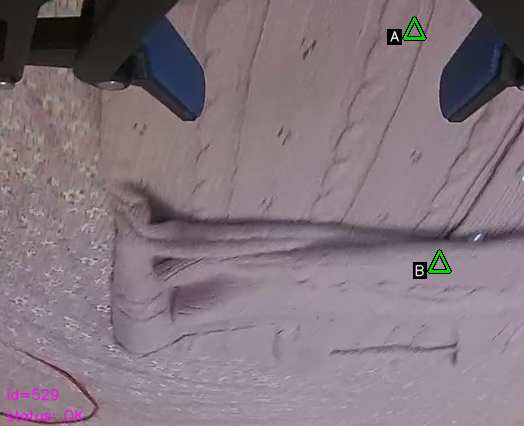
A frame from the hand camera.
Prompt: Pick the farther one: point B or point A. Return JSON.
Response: {"answer": "point B"}

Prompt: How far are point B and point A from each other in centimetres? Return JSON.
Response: {"answer_cm": 17.0}

